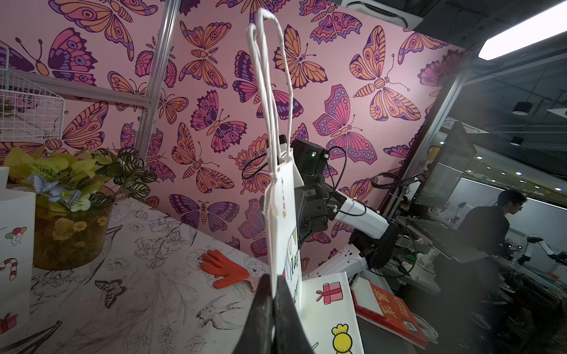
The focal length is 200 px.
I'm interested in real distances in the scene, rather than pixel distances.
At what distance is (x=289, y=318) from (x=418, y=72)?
0.82 meters

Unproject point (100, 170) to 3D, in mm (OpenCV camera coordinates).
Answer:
(-506, -7, 581)

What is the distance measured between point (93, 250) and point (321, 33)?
931mm

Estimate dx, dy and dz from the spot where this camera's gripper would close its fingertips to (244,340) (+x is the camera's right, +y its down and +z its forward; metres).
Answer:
(-0.009, -0.005, -0.037)

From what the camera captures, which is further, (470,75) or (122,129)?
(122,129)

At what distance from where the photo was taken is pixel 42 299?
43.4 centimetres

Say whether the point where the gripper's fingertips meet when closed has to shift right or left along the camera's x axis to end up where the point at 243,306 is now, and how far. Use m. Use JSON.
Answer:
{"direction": "left", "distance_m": 0.094}

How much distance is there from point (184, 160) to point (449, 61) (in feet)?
3.27

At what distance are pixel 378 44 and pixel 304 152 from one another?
1.793 feet

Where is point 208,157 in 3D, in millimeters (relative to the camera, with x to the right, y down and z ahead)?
(-273, -62, 821)

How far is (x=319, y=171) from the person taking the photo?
1.253 feet

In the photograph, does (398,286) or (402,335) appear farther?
(398,286)

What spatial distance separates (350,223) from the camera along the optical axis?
1.493 ft

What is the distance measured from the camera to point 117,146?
0.76 m

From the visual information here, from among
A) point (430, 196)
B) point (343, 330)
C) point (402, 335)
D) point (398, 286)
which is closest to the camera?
point (343, 330)

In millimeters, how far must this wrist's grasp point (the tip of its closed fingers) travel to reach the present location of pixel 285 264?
10

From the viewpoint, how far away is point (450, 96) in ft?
2.02

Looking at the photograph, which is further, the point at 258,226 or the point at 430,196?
the point at 258,226

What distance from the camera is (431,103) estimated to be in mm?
655

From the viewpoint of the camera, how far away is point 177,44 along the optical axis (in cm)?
76.6

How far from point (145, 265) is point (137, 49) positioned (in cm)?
67.8

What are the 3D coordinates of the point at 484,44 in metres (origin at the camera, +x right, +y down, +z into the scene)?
(0.545, -0.314, 0.516)

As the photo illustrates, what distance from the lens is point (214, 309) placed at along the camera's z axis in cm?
55.8

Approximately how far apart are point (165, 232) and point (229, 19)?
77.4 centimetres

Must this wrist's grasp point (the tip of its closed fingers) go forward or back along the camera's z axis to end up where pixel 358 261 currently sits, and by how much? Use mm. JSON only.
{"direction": "forward", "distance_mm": 418}

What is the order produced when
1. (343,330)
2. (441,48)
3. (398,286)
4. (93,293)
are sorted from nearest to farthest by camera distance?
(343,330), (93,293), (441,48), (398,286)

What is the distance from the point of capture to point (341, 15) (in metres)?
0.66
